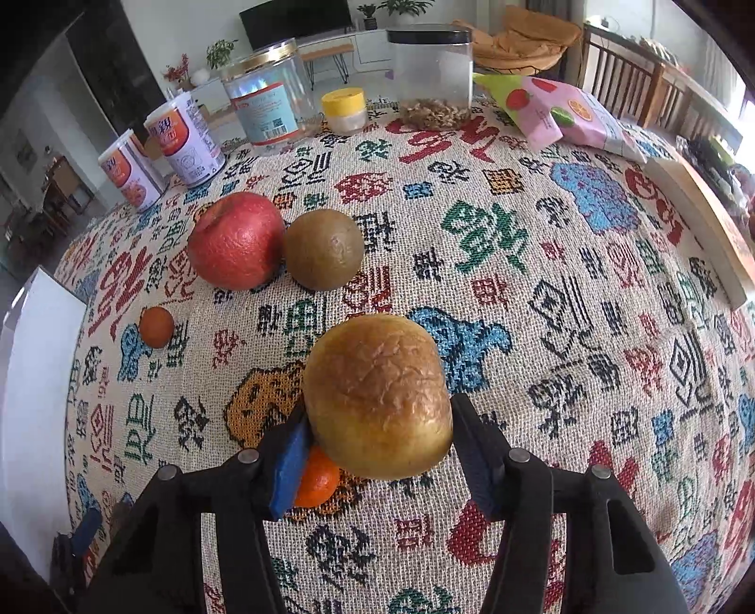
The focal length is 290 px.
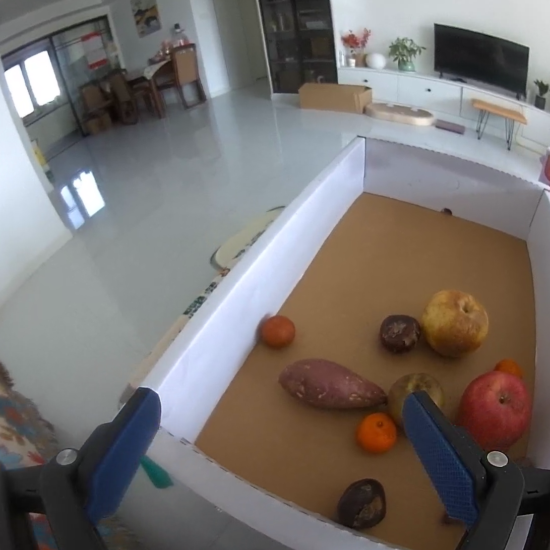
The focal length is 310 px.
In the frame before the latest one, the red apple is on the left.
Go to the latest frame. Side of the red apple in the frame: right.
